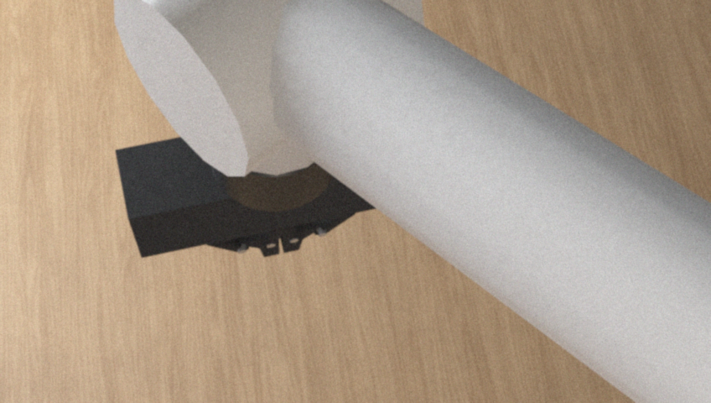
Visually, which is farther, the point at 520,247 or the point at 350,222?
the point at 350,222

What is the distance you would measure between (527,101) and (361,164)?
0.057 meters

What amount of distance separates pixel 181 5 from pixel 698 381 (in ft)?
0.682

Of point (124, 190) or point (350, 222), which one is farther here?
point (350, 222)

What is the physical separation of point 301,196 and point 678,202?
0.226 meters

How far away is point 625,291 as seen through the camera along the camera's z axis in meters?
0.344

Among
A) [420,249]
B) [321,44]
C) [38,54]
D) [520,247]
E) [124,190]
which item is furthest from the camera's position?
[38,54]

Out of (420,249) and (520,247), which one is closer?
(520,247)

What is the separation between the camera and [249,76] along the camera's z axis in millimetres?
423

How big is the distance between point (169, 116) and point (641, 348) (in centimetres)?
21.7

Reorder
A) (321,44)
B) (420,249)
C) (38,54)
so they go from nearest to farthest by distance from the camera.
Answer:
1. (321,44)
2. (420,249)
3. (38,54)

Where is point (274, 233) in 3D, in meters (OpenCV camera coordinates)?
(-0.041, 0.016, 0.629)

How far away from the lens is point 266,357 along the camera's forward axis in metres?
1.043

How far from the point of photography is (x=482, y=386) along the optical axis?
1032 millimetres

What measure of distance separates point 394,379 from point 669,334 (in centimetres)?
70.8

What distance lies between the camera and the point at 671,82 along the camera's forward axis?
1191mm

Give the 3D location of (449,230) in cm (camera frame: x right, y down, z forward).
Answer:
(2.9, 0.9, 38.4)

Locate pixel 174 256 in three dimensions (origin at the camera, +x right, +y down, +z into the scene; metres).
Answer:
(-0.157, 0.048, 1.090)

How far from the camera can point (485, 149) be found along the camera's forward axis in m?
0.376

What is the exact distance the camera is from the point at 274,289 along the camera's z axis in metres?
1.075

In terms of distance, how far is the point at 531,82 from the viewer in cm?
118.9

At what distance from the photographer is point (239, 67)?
0.420 m

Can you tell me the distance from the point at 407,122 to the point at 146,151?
21.1cm
